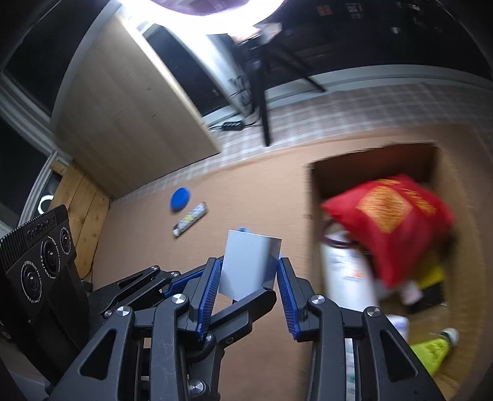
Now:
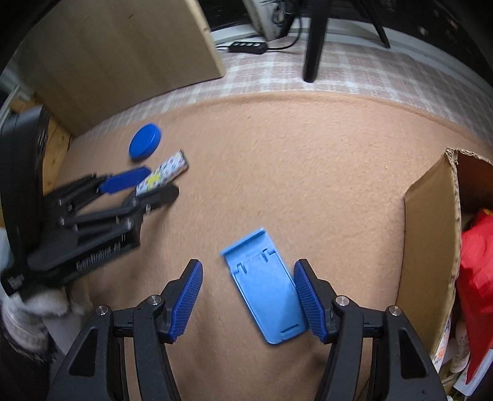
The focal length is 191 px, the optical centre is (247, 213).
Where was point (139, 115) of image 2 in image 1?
[171, 182]
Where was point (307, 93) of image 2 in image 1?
[265, 154]
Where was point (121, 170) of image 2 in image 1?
[167, 218]
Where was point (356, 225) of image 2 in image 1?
[292, 218]
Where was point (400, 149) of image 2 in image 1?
hidden
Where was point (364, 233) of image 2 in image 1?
[296, 221]
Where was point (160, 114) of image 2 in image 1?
[186, 181]
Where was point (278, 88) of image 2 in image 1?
[251, 155]
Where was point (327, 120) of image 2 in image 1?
[275, 168]
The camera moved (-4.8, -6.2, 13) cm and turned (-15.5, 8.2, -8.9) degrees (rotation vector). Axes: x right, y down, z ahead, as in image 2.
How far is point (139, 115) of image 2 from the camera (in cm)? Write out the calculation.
Match in image 1: (171, 182)
Lens distortion: too large to triangulate
Depth ≈ 24.8 cm
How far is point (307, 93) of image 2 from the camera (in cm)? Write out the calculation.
Match in image 1: (265, 154)
Lens distortion: too large to triangulate
Depth ≈ 15.4 cm
